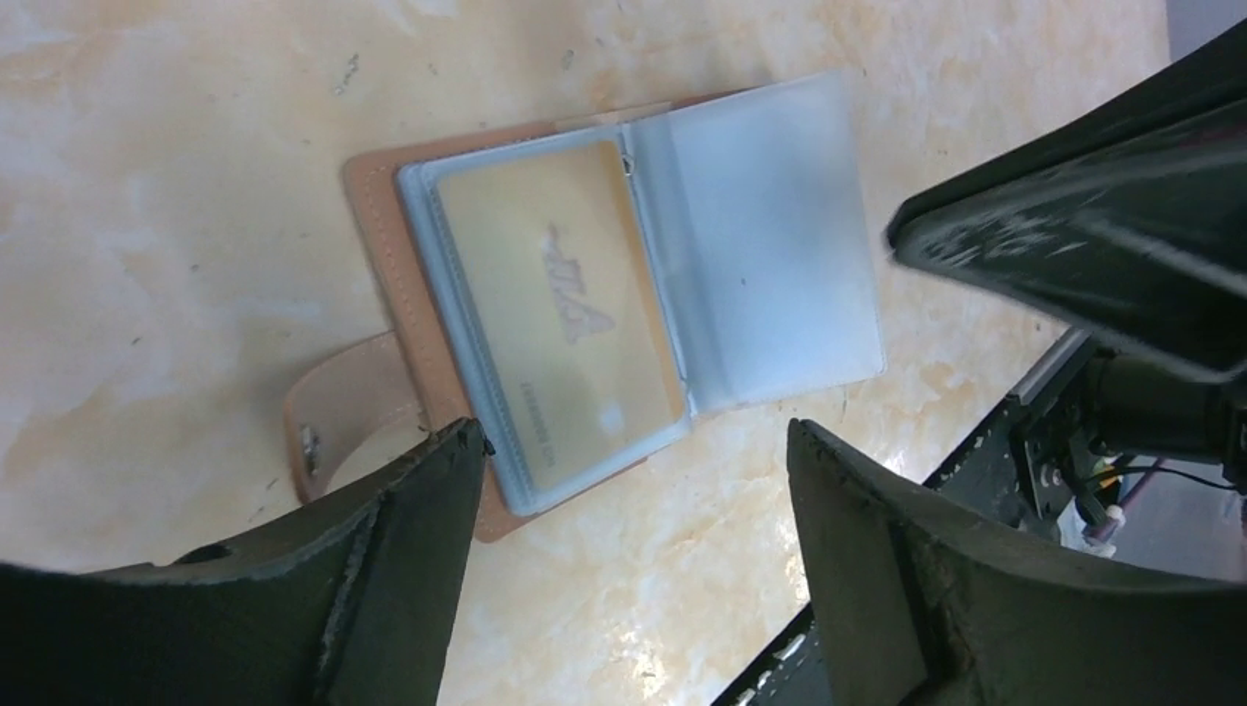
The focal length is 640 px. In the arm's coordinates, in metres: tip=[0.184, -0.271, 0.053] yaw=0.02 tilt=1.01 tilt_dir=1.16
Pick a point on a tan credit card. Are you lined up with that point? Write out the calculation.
Tan credit card: at (538, 209)
Going straight down, the gripper lands at: (565, 423)
Error right in the image ≈ -0.009 m
Error up in the image ≈ 0.059 m
Image right, in the arm's axes = (cos(yaw), sin(yaw)) = (cos(0.02), sin(0.02)) = (1.000, 0.020)
Image up, in the arm's axes = (-sin(yaw), cos(yaw)) = (-0.020, 1.000)
Move = error right · image right + error up · image up = -0.009 · (1.000, 0.020) + 0.059 · (-0.020, 1.000) = (-0.010, 0.059) m
Target = tip + move = (0.184, -0.271) + (-0.010, 0.059) = (0.174, -0.212) m
Distance to move = √((-0.010)² + 0.059²) = 0.060 m
Lined up (within 0.02 m)? 0.060 ≥ 0.02, so no
